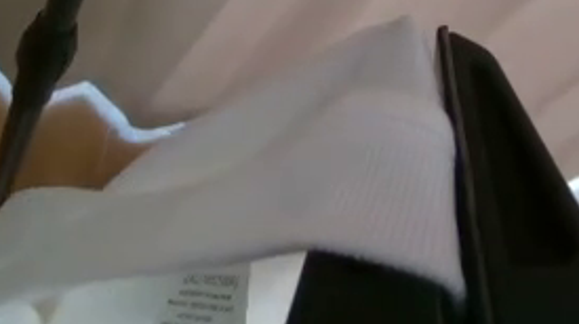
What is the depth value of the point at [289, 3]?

100.4 cm

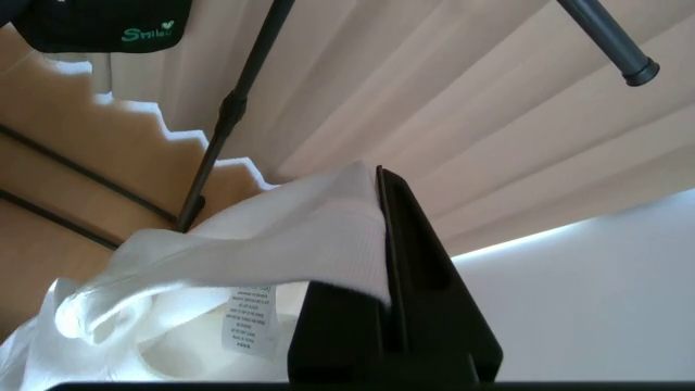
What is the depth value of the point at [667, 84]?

65.0 cm

